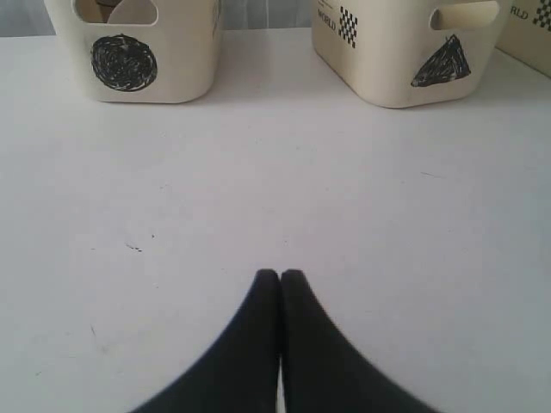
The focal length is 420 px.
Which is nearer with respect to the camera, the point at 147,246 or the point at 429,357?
the point at 429,357

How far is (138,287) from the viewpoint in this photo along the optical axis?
10.97 inches

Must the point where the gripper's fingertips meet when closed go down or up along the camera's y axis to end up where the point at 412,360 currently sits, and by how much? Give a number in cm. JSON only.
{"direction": "down", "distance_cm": 6.6}

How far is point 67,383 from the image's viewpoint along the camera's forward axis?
227 millimetres

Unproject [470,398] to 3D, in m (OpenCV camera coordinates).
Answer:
(0.103, 0.111, 0.225)

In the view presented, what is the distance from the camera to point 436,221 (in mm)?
340

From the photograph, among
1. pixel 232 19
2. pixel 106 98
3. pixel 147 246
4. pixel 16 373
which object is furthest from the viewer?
pixel 232 19

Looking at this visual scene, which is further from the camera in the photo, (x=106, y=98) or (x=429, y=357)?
(x=106, y=98)

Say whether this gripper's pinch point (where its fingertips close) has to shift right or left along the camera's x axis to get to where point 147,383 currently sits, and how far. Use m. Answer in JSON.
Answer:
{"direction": "left", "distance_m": 0.069}

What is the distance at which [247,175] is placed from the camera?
38.4 centimetres

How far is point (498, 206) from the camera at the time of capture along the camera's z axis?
0.36 metres

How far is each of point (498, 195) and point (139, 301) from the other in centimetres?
30.3

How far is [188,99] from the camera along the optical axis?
0.48m

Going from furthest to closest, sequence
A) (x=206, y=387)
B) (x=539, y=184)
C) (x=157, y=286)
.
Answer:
(x=539, y=184), (x=157, y=286), (x=206, y=387)

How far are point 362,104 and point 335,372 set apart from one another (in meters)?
0.45

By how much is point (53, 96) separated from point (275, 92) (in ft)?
0.85

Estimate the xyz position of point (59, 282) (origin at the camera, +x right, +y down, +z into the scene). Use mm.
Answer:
(-141, 62, 281)

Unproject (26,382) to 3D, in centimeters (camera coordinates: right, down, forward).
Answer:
(-13.2, 10.4, 22.7)

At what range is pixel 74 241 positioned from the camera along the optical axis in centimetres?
31.2

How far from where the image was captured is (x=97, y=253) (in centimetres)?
30.3

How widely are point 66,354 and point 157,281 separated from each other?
65mm

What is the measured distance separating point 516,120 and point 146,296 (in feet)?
1.42

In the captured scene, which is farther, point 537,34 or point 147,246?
point 537,34

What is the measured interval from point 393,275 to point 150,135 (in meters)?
0.28

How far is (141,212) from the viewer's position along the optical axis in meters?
0.34

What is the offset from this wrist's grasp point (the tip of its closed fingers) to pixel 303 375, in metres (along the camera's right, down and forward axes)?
(0.003, -0.001, -0.051)

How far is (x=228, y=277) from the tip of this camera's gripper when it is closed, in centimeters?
17.3
